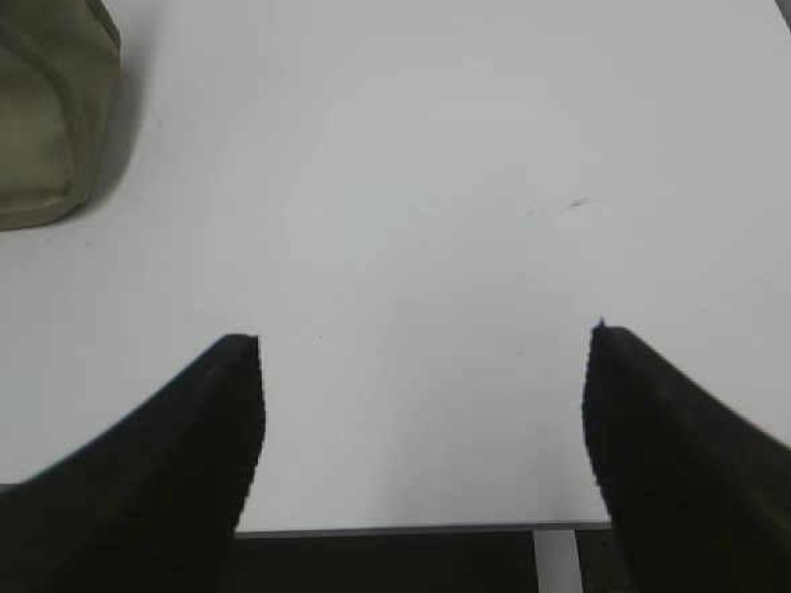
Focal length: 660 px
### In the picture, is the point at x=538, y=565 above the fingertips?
No.

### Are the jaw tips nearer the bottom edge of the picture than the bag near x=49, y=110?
Yes.

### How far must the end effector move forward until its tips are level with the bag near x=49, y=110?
0.275m.

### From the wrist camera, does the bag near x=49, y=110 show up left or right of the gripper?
Left.

